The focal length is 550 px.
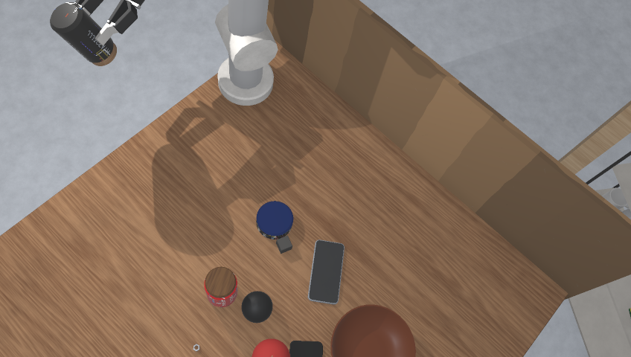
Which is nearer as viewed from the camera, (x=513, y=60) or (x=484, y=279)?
(x=484, y=279)

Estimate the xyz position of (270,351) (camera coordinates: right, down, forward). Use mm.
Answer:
(-90, 347, 1100)

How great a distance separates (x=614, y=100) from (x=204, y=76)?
70.16 inches

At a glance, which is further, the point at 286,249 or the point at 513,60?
the point at 513,60

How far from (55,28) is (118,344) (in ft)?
2.085

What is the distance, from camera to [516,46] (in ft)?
8.134

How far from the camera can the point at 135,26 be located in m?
2.274

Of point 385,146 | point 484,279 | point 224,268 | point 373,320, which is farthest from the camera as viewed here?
point 385,146

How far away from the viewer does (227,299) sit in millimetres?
1127

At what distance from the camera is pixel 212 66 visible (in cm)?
224.0

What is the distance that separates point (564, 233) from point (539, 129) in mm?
1258

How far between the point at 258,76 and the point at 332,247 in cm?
46.0

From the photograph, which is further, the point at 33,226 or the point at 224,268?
the point at 33,226

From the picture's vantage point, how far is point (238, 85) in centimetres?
137.8

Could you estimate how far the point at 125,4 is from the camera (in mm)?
1047

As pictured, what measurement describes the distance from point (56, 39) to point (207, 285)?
1577 mm

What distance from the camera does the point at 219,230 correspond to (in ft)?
4.145

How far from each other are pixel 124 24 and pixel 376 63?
0.541m

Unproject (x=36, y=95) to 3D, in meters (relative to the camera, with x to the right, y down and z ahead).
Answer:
(-1.063, -0.316, 2.091)

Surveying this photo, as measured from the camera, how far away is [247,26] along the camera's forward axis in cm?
116.8

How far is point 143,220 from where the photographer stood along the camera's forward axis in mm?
1251

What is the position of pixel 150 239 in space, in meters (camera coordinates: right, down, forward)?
(-0.371, 0.137, 1.235)

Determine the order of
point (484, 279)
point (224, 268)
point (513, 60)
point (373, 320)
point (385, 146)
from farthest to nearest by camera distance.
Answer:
point (513, 60)
point (385, 146)
point (484, 279)
point (373, 320)
point (224, 268)
